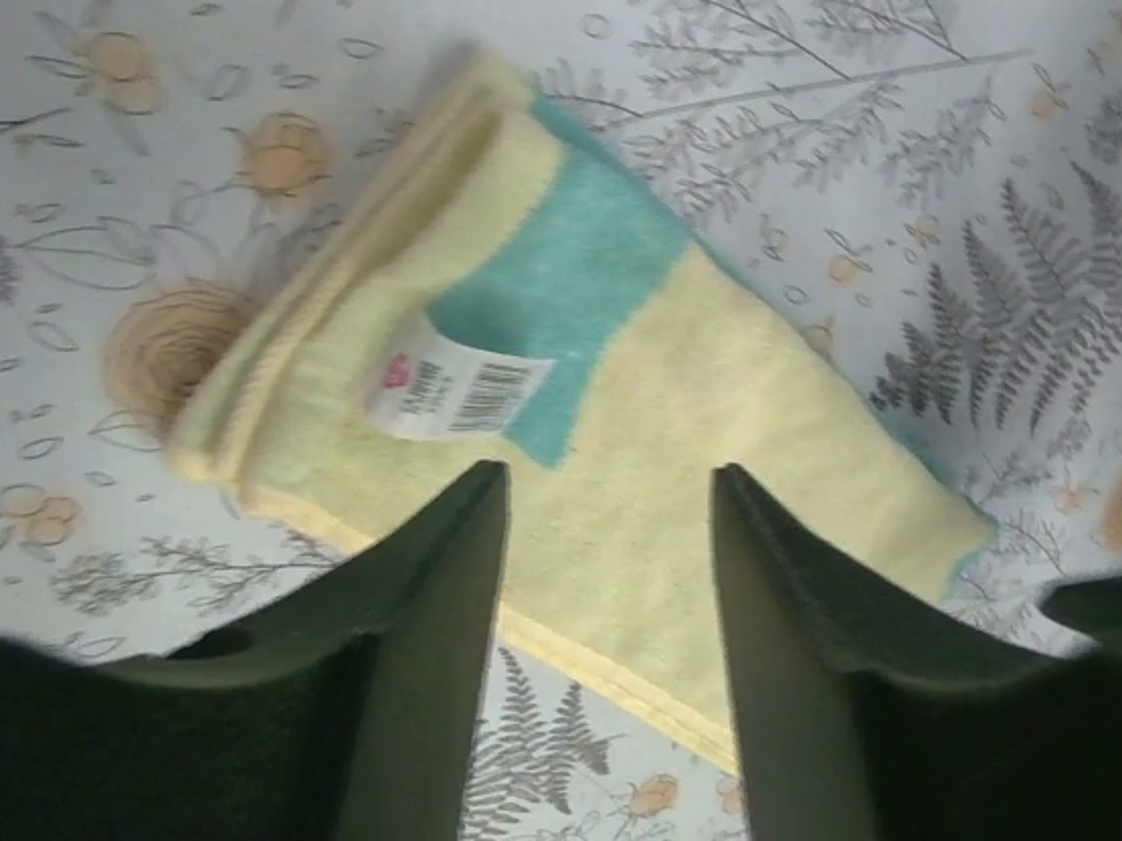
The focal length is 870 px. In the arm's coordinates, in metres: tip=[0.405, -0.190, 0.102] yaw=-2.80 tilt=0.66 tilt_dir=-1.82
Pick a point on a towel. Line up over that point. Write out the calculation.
Towel: at (514, 324)
Where the gripper would land: (493, 351)
Offset right in the image: about 0.008 m
Offset up in the image: about 0.004 m
Image right, in the arm's axes = (cos(yaw), sin(yaw)) = (cos(-2.80), sin(-2.80)) = (-0.942, -0.335)
Image up, in the arm's axes = (-sin(yaw), cos(yaw)) = (0.335, -0.942)
Move = offset right * image right + offset up * image up = 0.008 * (-0.942, -0.335) + 0.004 * (0.335, -0.942) = (-0.006, -0.006) m
New position = tip + move = (0.405, -0.190) + (-0.006, -0.006) = (0.399, -0.196) m
Length of the move = sqrt((-0.006)^2 + (-0.006)^2) = 0.008 m
Lined up before moving (within 0.02 m)? 0.008 < 0.02, so yes
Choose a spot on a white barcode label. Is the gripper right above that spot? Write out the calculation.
White barcode label: at (449, 395)
Where the gripper would land: (493, 351)
Offset right in the image: about -0.012 m
Offset up in the image: about -0.010 m
Image right, in the arm's axes = (cos(yaw), sin(yaw)) = (cos(-2.80), sin(-2.80)) = (-0.942, -0.335)
Image up, in the arm's axes = (-sin(yaw), cos(yaw)) = (0.335, -0.942)
Move = offset right * image right + offset up * image up = -0.012 * (-0.942, -0.335) + (-0.010) * (0.335, -0.942) = (0.008, 0.013) m
New position = tip + move = (0.405, -0.190) + (0.008, 0.013) = (0.413, -0.177) m
Length of the move = sqrt(0.008^2 + 0.013^2) = 0.015 m
Lined up (within 0.02 m)? 0.015 < 0.02, so yes
